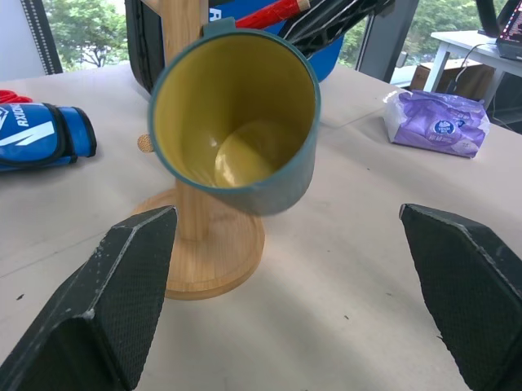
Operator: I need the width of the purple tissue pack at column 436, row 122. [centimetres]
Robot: Approx. 7.8cm
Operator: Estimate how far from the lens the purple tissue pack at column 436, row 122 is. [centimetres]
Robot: Approx. 42.2cm
